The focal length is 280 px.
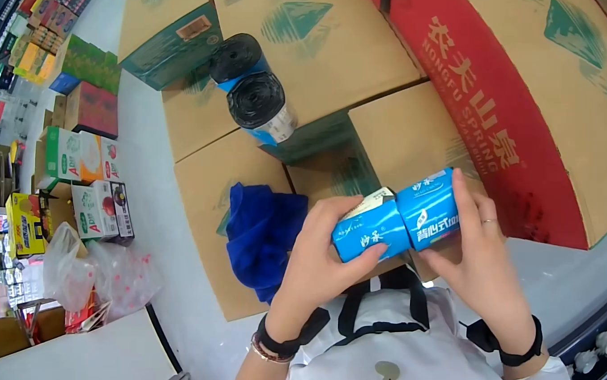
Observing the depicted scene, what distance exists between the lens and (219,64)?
1.060 ft

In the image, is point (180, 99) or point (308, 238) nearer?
point (308, 238)

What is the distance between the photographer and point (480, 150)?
293mm

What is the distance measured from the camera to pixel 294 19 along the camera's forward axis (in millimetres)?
401

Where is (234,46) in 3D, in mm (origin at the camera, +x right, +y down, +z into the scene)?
(-99, -188, 324)

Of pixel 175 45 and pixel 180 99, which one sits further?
pixel 180 99

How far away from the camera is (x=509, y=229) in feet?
0.94

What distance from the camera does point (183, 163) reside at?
0.61m

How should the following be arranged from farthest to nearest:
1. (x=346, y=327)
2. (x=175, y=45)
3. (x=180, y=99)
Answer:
(x=180, y=99) > (x=175, y=45) > (x=346, y=327)

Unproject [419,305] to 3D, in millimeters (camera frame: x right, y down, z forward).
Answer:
(202, 209, 430)

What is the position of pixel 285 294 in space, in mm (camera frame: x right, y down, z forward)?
(-24, 120, 305)

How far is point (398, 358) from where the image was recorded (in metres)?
0.26

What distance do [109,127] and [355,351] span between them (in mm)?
2175

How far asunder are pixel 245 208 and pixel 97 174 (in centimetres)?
166.9

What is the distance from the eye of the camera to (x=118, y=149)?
1.76 metres

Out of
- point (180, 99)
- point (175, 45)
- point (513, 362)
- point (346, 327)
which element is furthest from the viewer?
point (180, 99)

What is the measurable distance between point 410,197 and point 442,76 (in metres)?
0.17

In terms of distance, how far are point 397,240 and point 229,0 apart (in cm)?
51.5

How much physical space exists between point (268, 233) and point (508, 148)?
408 millimetres

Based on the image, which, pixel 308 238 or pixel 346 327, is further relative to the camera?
pixel 346 327

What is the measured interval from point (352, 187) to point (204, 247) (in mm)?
347

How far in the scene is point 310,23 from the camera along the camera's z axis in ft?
1.29

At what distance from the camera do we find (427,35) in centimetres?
28.6
